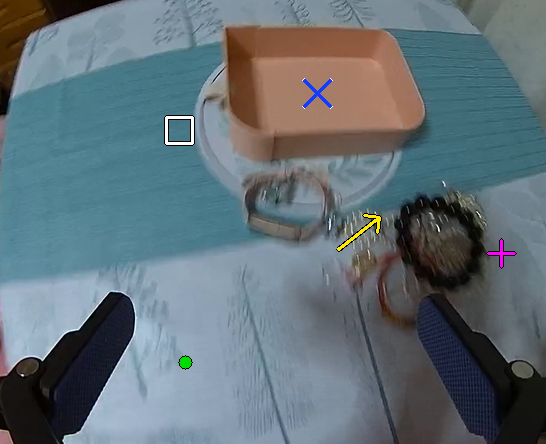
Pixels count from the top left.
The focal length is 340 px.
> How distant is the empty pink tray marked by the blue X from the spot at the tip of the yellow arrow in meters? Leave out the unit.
0.139
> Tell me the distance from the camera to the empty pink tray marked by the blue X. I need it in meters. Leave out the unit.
0.320
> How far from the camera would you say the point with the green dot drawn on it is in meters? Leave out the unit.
0.242
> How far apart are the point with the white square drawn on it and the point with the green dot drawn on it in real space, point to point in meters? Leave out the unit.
0.206
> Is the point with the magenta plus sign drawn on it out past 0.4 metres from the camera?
Nope.
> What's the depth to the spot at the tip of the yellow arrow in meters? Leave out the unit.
0.286
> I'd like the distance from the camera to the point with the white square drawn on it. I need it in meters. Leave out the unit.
0.301
